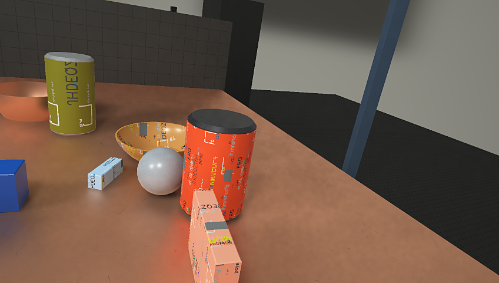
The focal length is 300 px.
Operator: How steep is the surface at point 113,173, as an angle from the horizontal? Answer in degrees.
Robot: 90 degrees
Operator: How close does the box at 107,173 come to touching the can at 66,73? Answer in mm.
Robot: 129 millimetres
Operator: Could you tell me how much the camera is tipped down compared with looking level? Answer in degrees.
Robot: 20 degrees
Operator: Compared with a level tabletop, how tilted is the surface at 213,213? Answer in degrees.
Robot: 0 degrees
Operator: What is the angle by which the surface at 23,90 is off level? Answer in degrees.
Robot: 78 degrees
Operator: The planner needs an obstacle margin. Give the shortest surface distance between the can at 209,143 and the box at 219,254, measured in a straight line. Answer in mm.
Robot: 32 millimetres
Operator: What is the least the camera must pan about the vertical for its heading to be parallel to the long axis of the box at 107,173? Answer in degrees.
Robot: 2 degrees
